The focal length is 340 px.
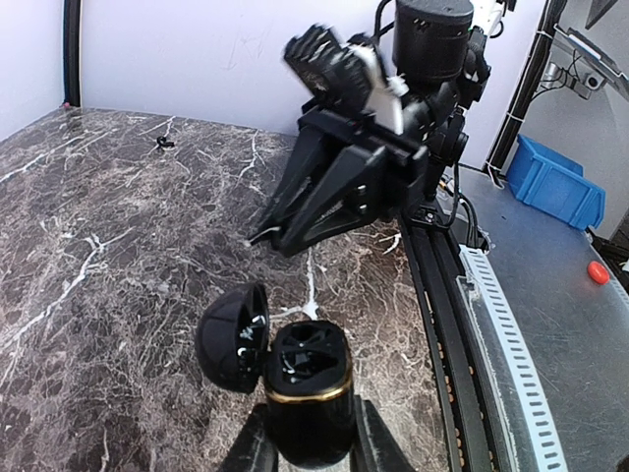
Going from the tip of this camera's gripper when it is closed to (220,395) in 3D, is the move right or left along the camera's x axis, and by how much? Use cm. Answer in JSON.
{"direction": "left", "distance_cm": 6.3}

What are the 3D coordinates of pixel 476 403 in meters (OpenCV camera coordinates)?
(0.145, 0.142, 0.239)

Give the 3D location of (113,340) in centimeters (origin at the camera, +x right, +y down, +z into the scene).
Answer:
(-15.0, 8.0, 22.5)

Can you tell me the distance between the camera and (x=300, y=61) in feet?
0.484

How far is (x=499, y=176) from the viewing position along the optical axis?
2.290ft

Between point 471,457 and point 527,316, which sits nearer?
point 471,457

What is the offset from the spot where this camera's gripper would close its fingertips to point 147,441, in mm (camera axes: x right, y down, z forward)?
(-105, 77, 81)

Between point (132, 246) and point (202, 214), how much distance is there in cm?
9.3

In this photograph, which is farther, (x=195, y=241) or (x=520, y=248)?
(x=520, y=248)

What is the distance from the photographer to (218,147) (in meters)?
0.524

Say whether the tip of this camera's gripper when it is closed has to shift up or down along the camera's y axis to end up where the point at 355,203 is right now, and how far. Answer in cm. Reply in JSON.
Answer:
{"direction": "up", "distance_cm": 7.7}

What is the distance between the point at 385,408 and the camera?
229mm

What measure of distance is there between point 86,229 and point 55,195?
0.320 ft

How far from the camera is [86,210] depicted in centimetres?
33.4

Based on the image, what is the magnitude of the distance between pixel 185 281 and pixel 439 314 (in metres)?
0.250

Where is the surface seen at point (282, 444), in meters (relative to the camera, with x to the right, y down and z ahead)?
(-0.006, 0.051, 0.073)

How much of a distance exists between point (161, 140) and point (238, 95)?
0.224 meters

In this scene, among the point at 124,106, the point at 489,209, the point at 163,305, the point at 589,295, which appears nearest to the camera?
the point at 163,305

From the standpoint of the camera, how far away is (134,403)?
19.1 centimetres

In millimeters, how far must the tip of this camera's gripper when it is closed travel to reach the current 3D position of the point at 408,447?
165

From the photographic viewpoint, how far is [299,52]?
5.69 inches

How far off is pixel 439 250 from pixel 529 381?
0.200 meters

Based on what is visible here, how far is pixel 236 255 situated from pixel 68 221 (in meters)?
0.201

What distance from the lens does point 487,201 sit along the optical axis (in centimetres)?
57.4

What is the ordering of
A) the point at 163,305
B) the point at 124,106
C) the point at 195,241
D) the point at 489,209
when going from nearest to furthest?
1. the point at 163,305
2. the point at 195,241
3. the point at 489,209
4. the point at 124,106

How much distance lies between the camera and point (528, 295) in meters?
0.369

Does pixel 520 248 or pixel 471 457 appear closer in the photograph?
pixel 471 457
